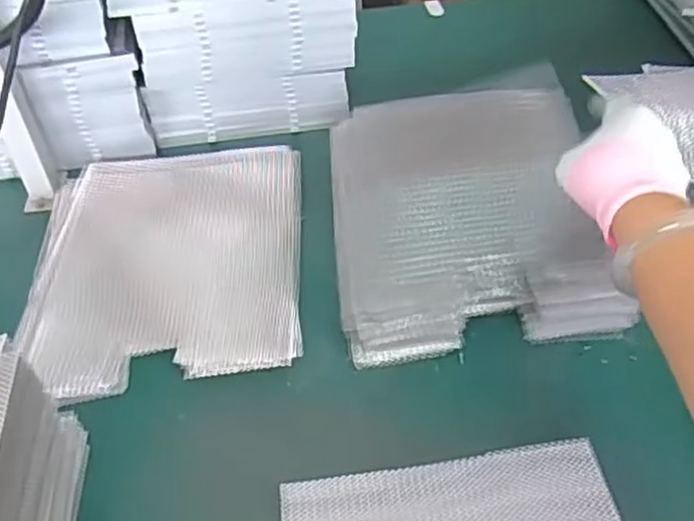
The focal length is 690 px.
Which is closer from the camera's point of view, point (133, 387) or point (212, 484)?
point (212, 484)

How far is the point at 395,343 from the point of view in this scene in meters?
0.608

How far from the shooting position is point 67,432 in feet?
1.875

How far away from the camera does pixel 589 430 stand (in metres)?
0.562

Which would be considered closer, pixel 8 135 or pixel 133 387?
pixel 133 387

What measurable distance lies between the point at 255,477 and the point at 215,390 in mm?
95

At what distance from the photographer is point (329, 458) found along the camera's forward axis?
0.560 meters

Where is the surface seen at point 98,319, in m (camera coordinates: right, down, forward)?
(-0.236, 0.056, 0.654)

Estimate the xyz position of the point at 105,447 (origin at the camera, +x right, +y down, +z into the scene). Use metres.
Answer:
(-0.202, 0.157, 0.577)

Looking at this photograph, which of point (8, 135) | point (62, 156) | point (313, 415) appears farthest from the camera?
point (62, 156)

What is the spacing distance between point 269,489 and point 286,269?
0.759 feet

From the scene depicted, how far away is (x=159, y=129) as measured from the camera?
0.872 metres

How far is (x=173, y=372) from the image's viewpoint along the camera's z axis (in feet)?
2.042

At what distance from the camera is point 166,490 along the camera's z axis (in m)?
0.546

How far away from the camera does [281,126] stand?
0.896 m

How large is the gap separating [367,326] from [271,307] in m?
0.102

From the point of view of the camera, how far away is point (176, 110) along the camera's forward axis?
33.82 inches

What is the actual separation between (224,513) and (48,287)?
310 millimetres

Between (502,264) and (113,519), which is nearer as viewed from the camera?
(113,519)

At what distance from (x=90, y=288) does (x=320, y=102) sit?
0.377 metres

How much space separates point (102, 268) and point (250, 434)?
0.805ft

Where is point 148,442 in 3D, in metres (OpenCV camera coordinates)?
(-0.167, 0.153, 0.578)

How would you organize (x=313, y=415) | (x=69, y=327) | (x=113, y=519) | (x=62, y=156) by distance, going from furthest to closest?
(x=62, y=156)
(x=69, y=327)
(x=313, y=415)
(x=113, y=519)
